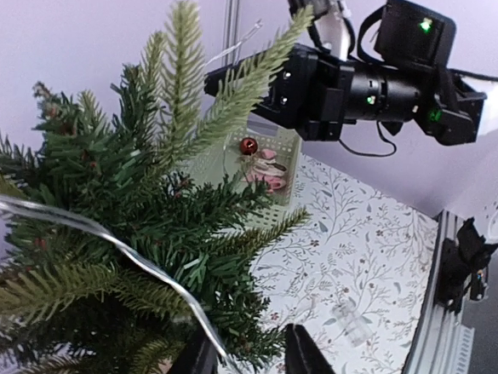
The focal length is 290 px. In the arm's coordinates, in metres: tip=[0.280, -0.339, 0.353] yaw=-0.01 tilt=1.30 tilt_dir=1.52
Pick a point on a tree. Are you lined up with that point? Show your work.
Tree: pixel (85, 323)
Where the gripper would land, going straight down: below the picture
Gap right in the picture ~ -0.099 m
Gap up in the picture ~ 0.022 m
Picture right, in the arm's axes = (cos(yaw), sin(yaw)) = (cos(-0.01), sin(-0.01)) = (1.000, -0.010)
Picture up, in the arm's axes = (-sin(yaw), cos(yaw)) = (0.010, 1.000)
Move = gap right * picture right + gap up * picture up = -0.099 * (1.000, -0.010) + 0.022 * (0.010, 1.000) = (-0.099, 0.023) m
New position = tip + move = (0.280, -0.339) + (-0.099, 0.023) = (0.181, -0.316) m
Length of the move = sqrt((-0.099)**2 + 0.023**2) = 0.102 m
Lined up (within 0.02 m)? 0.102 >= 0.02, so no
